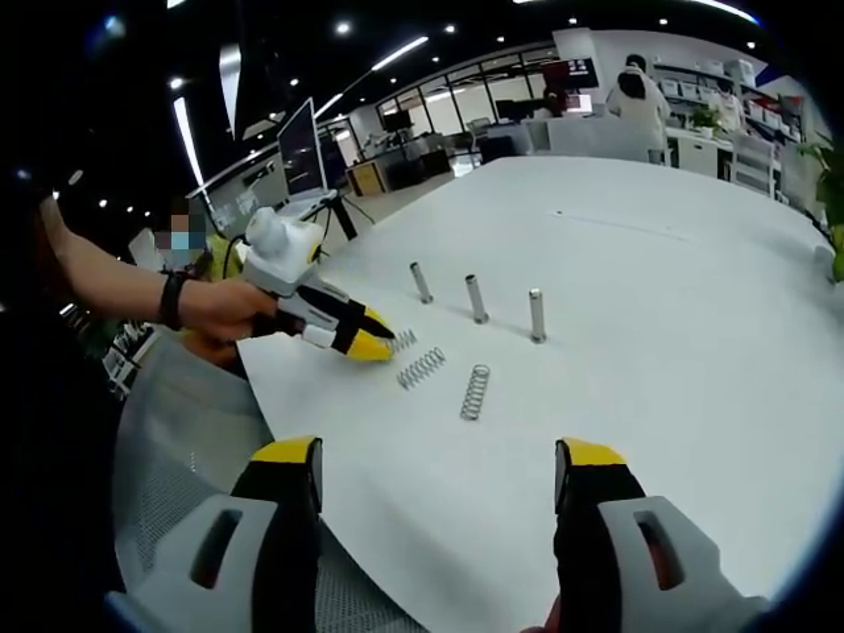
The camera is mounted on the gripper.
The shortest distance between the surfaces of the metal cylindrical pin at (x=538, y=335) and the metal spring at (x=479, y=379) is 55 mm.
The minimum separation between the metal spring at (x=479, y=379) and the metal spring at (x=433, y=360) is 39 mm.
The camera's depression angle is 36°.
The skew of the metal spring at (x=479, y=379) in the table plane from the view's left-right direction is 70°.
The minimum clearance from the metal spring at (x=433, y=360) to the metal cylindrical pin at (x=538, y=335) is 92 mm.
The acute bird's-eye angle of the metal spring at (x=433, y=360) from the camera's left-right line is 33°.
